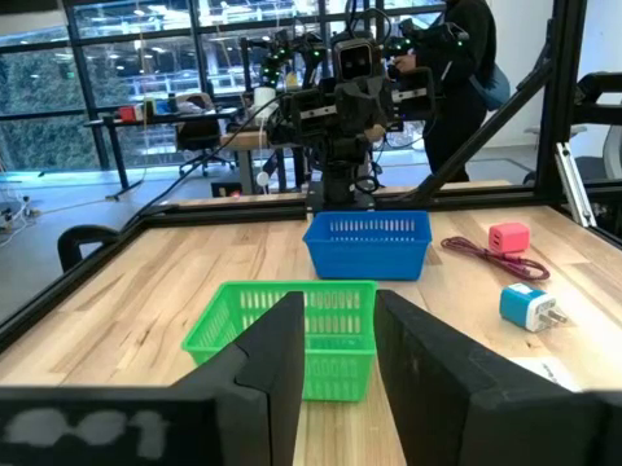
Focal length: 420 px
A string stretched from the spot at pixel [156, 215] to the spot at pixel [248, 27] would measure 325 centimetres.
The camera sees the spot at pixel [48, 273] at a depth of 259 centimetres.
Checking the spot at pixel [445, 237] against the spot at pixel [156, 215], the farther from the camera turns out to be the spot at pixel [156, 215].
